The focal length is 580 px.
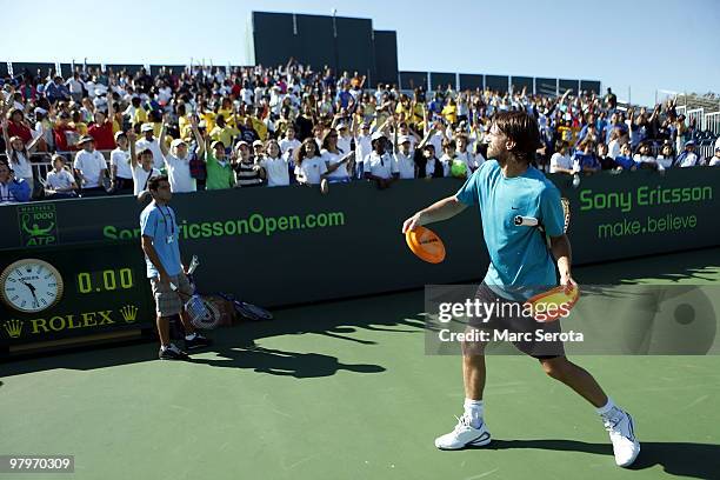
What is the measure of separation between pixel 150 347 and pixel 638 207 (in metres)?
8.48

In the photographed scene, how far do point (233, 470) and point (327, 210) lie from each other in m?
4.90

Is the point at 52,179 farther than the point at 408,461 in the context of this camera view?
Yes

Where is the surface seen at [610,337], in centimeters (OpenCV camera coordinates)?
(265, 103, 614)

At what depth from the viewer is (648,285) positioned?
8.46m

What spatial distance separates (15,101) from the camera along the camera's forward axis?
14164 millimetres

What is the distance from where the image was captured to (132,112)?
1513cm

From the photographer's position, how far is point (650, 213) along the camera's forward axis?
1046 cm

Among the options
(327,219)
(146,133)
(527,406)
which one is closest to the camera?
(527,406)

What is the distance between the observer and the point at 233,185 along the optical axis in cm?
886

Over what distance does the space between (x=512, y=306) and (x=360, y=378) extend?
2183 mm

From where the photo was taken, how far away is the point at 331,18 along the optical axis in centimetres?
3244

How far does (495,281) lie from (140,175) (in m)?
6.11

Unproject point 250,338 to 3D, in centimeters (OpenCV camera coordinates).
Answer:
(-128, 115, 677)

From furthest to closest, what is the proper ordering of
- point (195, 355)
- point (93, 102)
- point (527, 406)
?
point (93, 102), point (195, 355), point (527, 406)

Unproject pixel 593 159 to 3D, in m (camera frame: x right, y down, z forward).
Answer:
(4.11, -1.42, 10.20)

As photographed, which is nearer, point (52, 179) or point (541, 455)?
point (541, 455)

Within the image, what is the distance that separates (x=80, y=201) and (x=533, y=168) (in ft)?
18.3

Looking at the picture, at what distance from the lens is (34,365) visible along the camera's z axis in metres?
6.16

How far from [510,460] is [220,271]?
5003 mm

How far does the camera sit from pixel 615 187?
1012cm

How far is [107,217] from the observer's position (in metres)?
7.12

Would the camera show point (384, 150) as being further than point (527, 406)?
Yes
